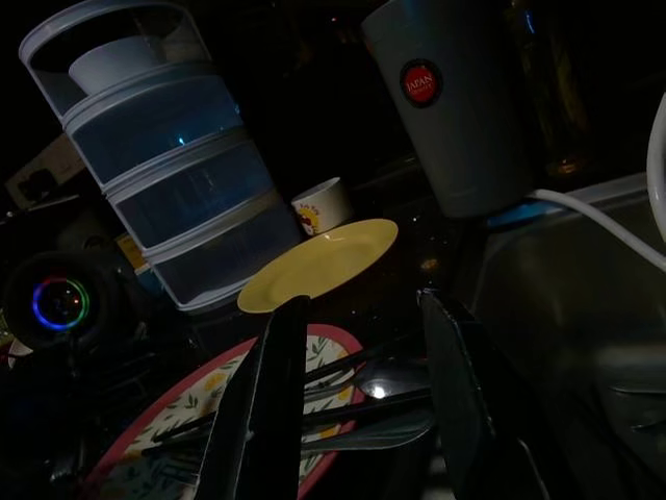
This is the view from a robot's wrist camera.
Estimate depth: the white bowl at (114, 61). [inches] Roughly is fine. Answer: 21
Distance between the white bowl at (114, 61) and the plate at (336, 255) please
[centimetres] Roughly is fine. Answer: 37
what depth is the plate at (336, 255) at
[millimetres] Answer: 560
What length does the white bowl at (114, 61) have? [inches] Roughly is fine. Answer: 5
